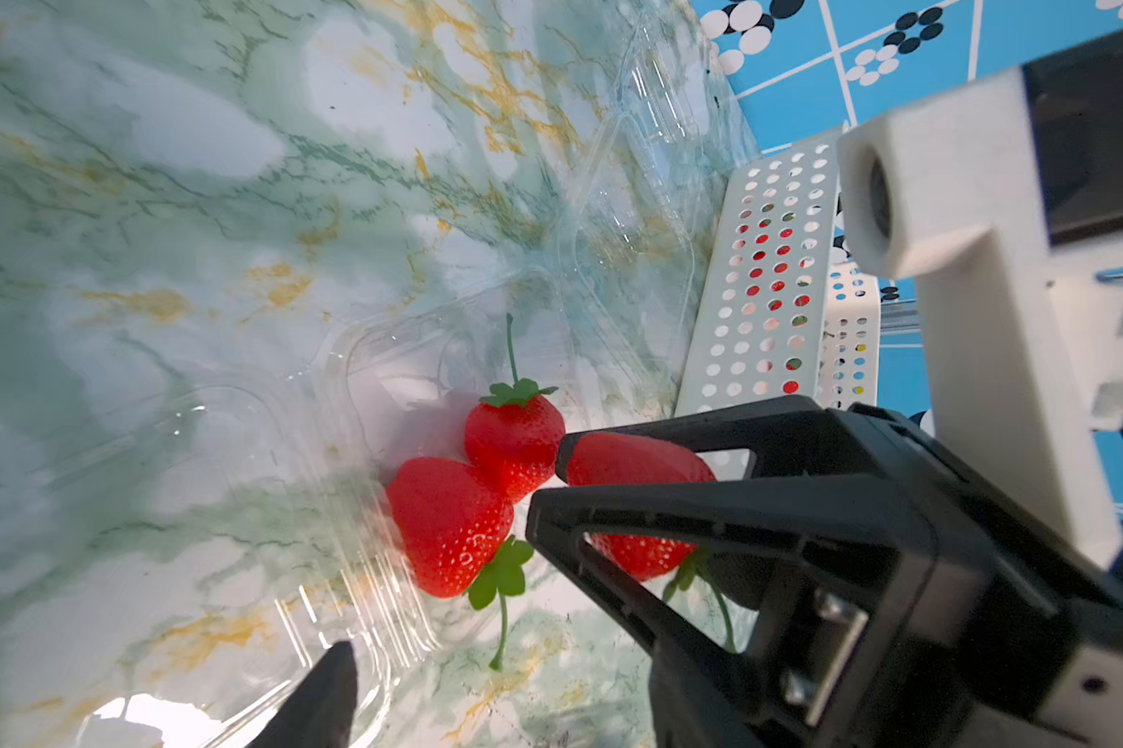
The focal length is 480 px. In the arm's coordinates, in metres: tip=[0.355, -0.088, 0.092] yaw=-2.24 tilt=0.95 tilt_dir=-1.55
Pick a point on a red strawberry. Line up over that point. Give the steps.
Red strawberry: at (454, 514)
Going straight down, the gripper lands at: (309, 584)
Error right in the picture ≈ 0.034 m
Error up in the picture ≈ 0.019 m
Picture right, in the arm's axes = (cos(yaw), sin(yaw)) = (cos(-2.24), sin(-2.24)) = (-0.620, -0.784)
Picture up, in the arm's axes = (-sin(yaw), cos(yaw)) = (0.784, -0.620)
Move = error right × picture right + error up × picture up = 0.034 × (-0.620, -0.784) + 0.019 × (0.784, -0.620) = (-0.006, -0.038) m
New position = tip + move = (0.355, -0.088) + (-0.006, -0.038) = (0.349, -0.126) m
Distance to move = √((-0.006)² + (-0.038)²) = 0.038 m
Lined up before moving (within 0.02 m)? 0.038 ≥ 0.02, so no
